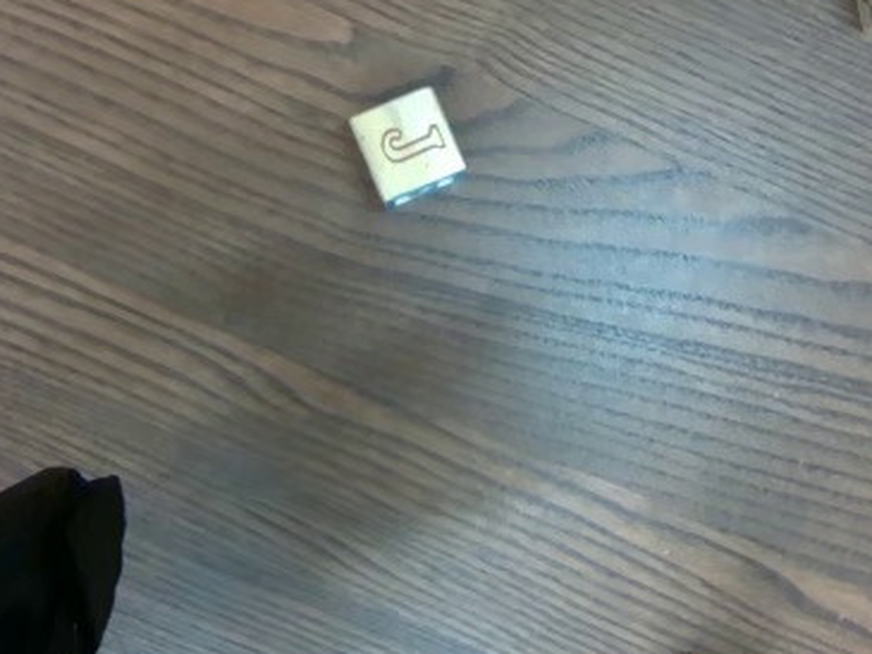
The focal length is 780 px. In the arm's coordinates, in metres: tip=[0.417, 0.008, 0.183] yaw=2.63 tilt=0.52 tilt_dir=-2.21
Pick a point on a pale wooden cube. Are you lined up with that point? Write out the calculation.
Pale wooden cube: at (404, 134)
Where the gripper would land: (438, 367)
Error right in the image ≈ -0.014 m
Error up in the image ≈ 0.079 m
Image right, in the arm's axes = (cos(yaw), sin(yaw)) = (cos(2.63), sin(2.63)) = (-0.872, 0.490)
Image up, in the arm's axes = (-sin(yaw), cos(yaw)) = (-0.490, -0.872)
Move = error right × image right + error up × image up = -0.014 × (-0.872, 0.490) + 0.079 × (-0.490, -0.872) = (-0.027, -0.076) m
New position = tip + move = (0.417, 0.008) + (-0.027, -0.076) = (0.390, -0.068) m
Length of the move = √((-0.027)² + (-0.076)²) = 0.081 m
Lined up (within 0.02 m)? 0.081 ≥ 0.02, so no
